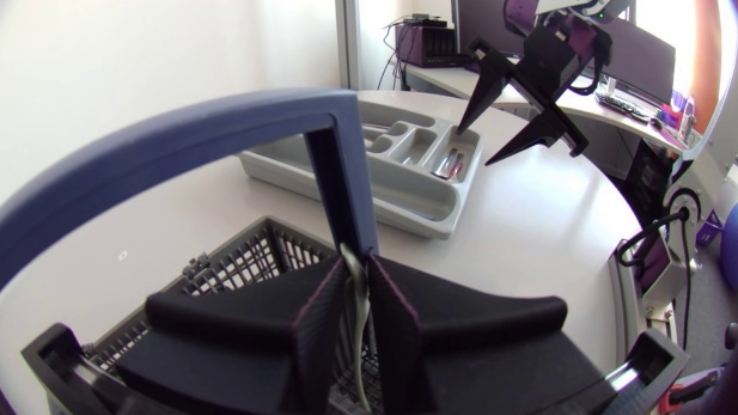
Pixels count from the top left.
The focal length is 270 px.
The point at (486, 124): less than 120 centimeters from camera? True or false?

true

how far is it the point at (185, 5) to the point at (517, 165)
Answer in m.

about 0.836 meters

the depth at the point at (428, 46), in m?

about 1.028 meters

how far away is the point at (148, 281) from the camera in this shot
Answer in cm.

about 24.9 centimeters

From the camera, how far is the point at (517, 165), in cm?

about 43.2 centimeters

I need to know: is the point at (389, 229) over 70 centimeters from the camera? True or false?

false

